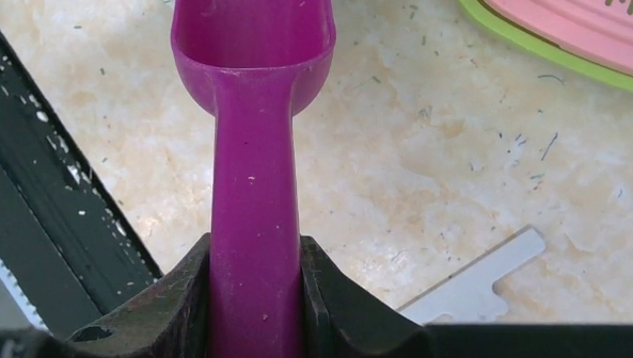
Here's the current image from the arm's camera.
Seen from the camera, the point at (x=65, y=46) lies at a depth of 39.4 centimeters.
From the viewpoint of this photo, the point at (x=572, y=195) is 38.9 centimeters away.
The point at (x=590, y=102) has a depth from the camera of 38.3 centimeters.
